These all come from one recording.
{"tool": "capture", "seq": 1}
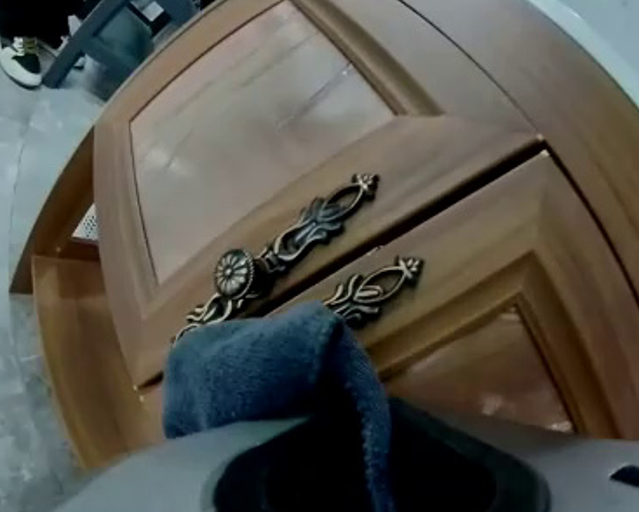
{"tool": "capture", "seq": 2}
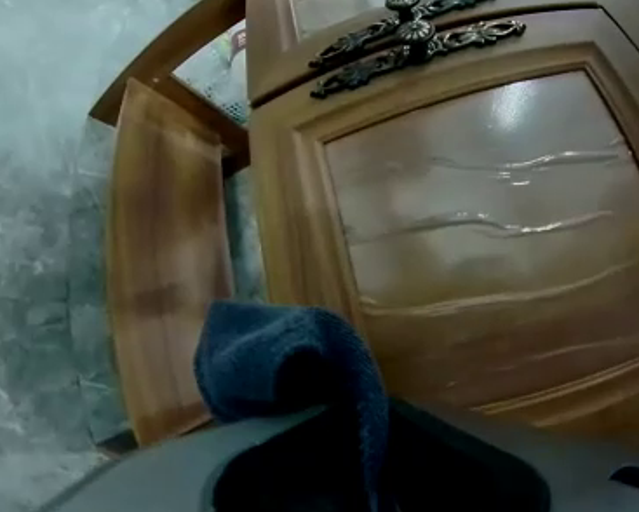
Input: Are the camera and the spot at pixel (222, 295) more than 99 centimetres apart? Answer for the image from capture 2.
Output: no
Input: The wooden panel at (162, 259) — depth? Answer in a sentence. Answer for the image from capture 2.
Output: The scene depth at the wooden panel at (162, 259) is 37.6 centimetres.
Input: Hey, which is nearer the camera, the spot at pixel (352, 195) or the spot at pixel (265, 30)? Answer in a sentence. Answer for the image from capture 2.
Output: Of the spot at pixel (265, 30) and the spot at pixel (352, 195), the one nearer the lens is the spot at pixel (352, 195).
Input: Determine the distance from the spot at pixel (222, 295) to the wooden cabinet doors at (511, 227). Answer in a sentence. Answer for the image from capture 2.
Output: The straight-line distance between the spot at pixel (222, 295) and the wooden cabinet doors at (511, 227) is 45.2 centimetres.
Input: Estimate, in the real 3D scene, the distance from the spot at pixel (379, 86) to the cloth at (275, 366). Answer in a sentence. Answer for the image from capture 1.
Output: From the spot at pixel (379, 86) to the cloth at (275, 366) it is 14.5 centimetres.
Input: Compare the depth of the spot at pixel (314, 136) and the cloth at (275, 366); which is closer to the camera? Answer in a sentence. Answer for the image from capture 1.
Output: From the camera's viewpoint, the closer of the spot at pixel (314, 136) and the cloth at (275, 366) is the cloth at (275, 366).
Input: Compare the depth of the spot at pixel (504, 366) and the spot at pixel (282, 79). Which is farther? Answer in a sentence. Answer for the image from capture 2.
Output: Of the spot at pixel (504, 366) and the spot at pixel (282, 79), the one sitting further away is the spot at pixel (282, 79).
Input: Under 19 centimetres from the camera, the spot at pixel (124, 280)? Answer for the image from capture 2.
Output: no
